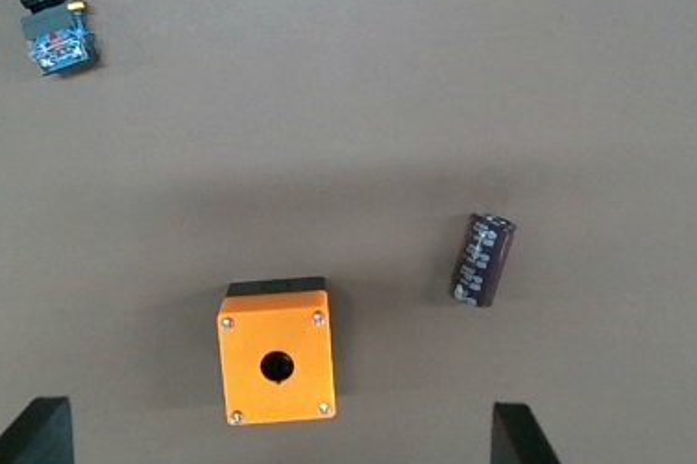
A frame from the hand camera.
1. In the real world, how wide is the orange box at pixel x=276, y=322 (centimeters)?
7.1 cm, roughly.
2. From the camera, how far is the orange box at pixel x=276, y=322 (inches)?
About 18.3 in.
